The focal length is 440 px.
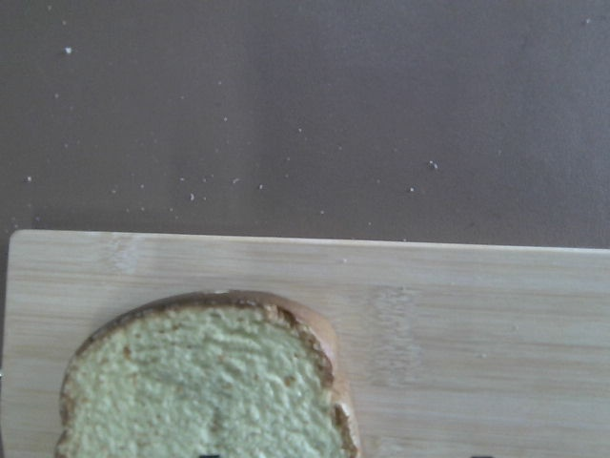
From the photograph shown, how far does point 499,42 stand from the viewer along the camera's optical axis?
0.188m

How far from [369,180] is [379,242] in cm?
3.1

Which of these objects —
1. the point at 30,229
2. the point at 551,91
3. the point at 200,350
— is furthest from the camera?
the point at 30,229

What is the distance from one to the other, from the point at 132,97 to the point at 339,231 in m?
0.114

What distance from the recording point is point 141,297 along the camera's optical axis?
0.602 feet

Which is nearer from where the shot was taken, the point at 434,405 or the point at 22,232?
the point at 434,405

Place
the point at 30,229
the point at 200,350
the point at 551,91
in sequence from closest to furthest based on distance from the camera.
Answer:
the point at 200,350 < the point at 551,91 < the point at 30,229

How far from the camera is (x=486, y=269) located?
170mm

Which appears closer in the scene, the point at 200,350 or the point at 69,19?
the point at 200,350

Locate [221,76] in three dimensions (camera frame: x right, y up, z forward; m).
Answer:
(-0.038, 0.068, 0.200)

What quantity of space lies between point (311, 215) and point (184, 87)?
0.083 m

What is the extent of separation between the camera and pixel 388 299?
173 millimetres

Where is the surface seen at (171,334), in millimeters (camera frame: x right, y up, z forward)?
(-51, -40, 166)

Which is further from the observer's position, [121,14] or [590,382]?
[121,14]

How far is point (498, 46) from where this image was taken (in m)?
0.188

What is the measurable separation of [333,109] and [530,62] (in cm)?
8.6

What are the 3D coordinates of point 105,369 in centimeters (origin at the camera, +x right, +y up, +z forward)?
(-7.7, -5.4, 16.8)

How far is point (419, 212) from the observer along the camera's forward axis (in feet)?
0.619

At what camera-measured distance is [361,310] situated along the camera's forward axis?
174mm

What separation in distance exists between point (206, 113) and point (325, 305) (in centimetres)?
10.2

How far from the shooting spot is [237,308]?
165 millimetres

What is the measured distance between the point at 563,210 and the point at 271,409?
142 mm

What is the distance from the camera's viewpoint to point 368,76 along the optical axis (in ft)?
0.635
